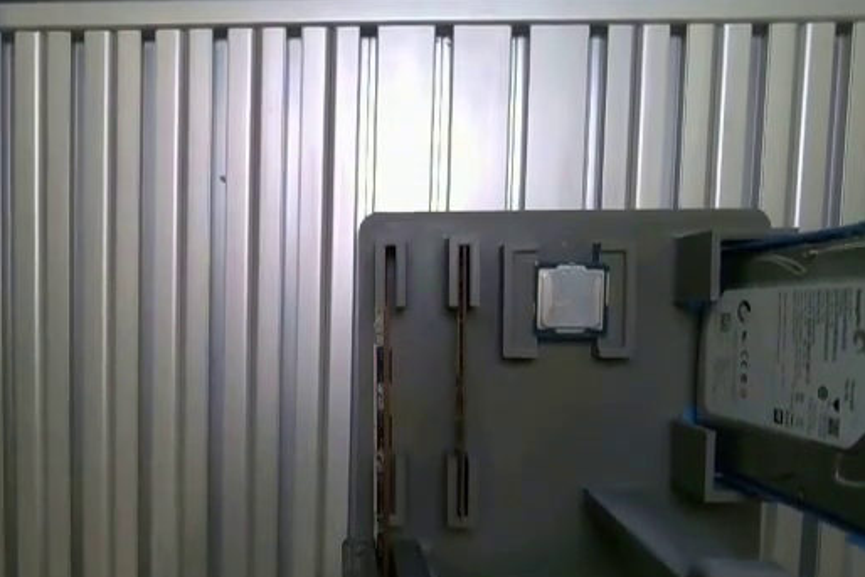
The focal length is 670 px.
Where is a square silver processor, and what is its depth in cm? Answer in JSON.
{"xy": [571, 291], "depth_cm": 32.6}
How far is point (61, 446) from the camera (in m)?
0.371
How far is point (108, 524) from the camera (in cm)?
37.2
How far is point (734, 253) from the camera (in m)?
0.301
